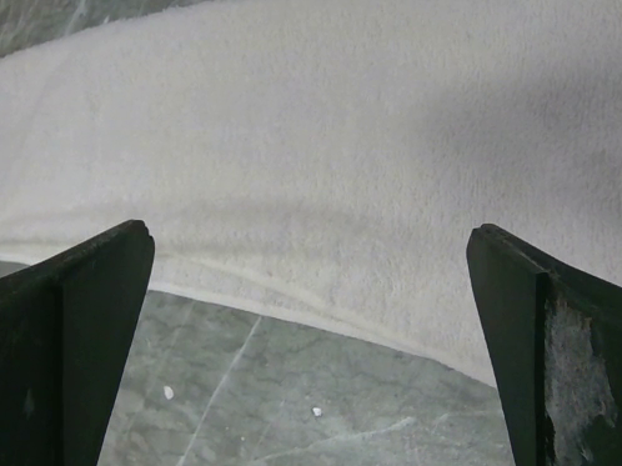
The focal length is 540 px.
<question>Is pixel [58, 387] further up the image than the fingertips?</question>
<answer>No.</answer>
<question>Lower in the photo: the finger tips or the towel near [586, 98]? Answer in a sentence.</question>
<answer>The finger tips are lower in the photo.</answer>
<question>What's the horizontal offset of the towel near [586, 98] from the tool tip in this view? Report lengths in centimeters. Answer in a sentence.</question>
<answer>For the fingers to line up with the towel near [586, 98], the hand should shift 9.5 cm to the right.</answer>
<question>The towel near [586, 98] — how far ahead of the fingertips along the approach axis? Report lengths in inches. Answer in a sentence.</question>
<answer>Moving straight along its axis, the tool tip reaches the level of the towel near [586, 98] after 2.3 in.</answer>
